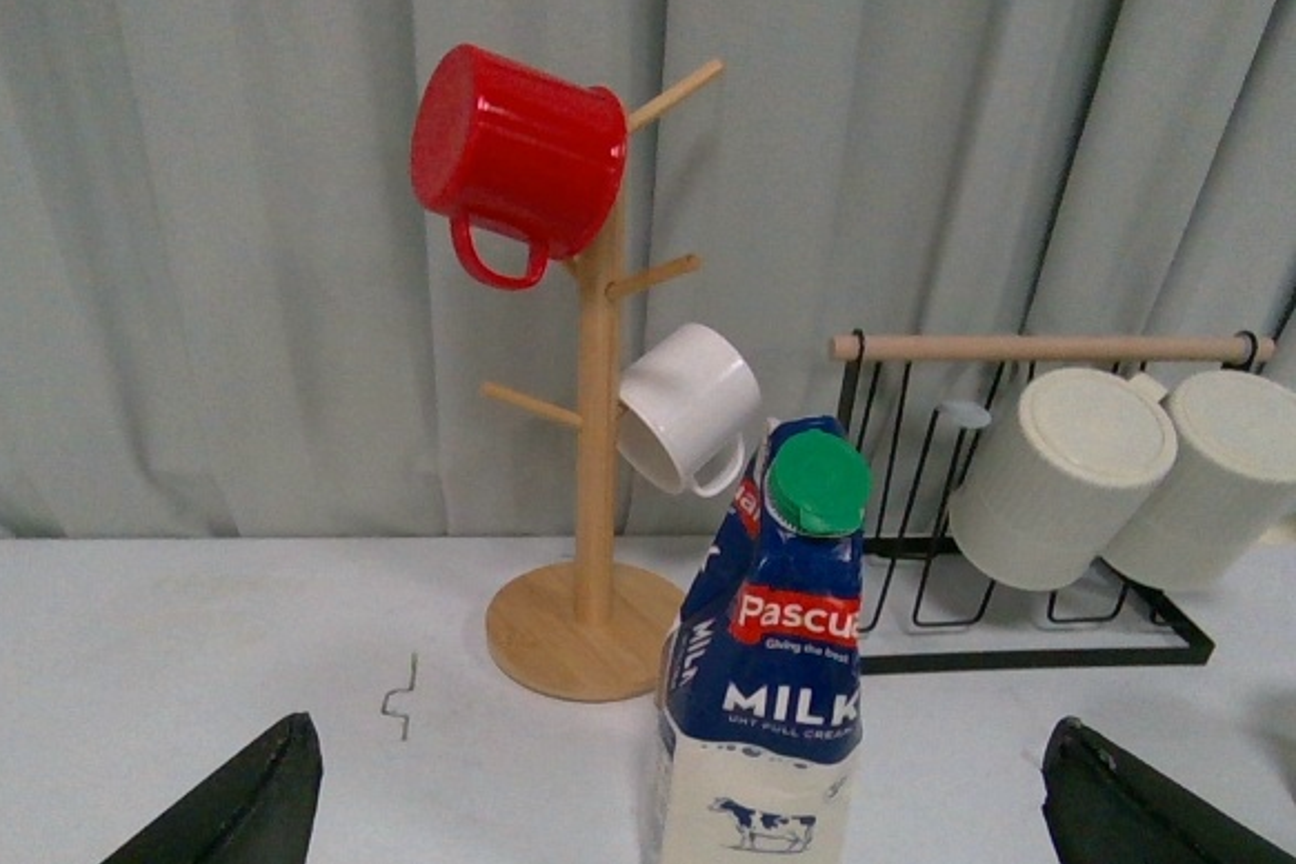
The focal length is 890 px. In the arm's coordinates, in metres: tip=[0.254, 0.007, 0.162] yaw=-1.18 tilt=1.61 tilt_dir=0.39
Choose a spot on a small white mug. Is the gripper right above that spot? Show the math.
Small white mug: pixel (1065, 467)
Spot straight below the gripper: below the image
Error right in the image ≈ 0.219 m
Error up in the image ≈ 0.293 m
Image right, in the arm's axes = (cos(yaw), sin(yaw)) = (cos(-1.18), sin(-1.18)) = (0.381, -0.925)
Image up, in the arm's axes = (-sin(yaw), cos(yaw)) = (0.925, 0.381)
Move = error right × image right + error up × image up = 0.219 × (0.381, -0.925) + 0.293 × (0.925, 0.381) = (0.354, -0.091) m
Goal = tip + move = (0.254, 0.007) + (0.354, -0.091) = (0.608, -0.084) m
Distance to move = √(0.354² + (-0.091)²) = 0.366 m
Lined up (within 0.02 m)? 0.366 ≥ 0.02, so no
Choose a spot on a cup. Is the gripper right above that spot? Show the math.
Cup: pixel (519, 147)
Spot straight below the gripper: below the image
Error right in the image ≈ -0.034 m
Error up in the image ≈ 0.294 m
Image right, in the arm's axes = (cos(yaw), sin(yaw)) = (cos(-1.18), sin(-1.18)) = (0.381, -0.925)
Image up, in the arm's axes = (-sin(yaw), cos(yaw)) = (0.925, 0.381)
Move = error right × image right + error up × image up = -0.034 × (0.381, -0.925) + 0.294 × (0.925, 0.381) = (0.259, 0.143) m
Goal = tip + move = (0.254, 0.007) + (0.259, 0.143) = (0.513, 0.150) m
Distance to move = √(0.259² + 0.143²) = 0.296 m
Lined up (within 0.02 m)? 0.296 ≥ 0.02, so no
